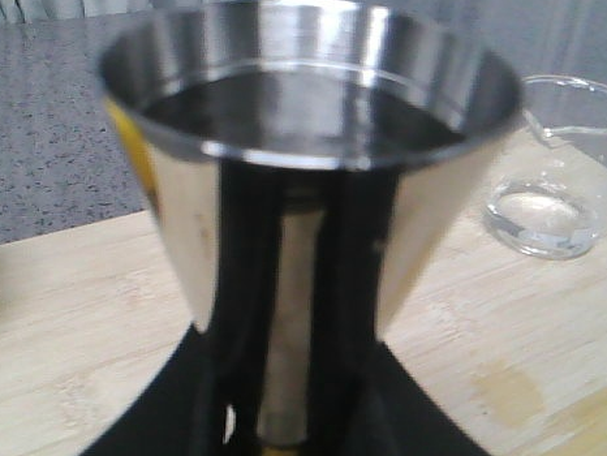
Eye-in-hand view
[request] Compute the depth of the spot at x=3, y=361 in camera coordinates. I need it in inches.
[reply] ~8.0 in.
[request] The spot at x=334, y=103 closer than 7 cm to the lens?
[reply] No.
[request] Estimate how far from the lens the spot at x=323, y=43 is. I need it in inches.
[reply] ~3.7 in.
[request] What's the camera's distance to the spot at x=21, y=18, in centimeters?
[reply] ~50.6 cm.
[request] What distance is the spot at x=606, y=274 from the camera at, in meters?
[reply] ~0.259 m.
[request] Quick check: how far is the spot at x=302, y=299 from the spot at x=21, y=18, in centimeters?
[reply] ~52.6 cm.
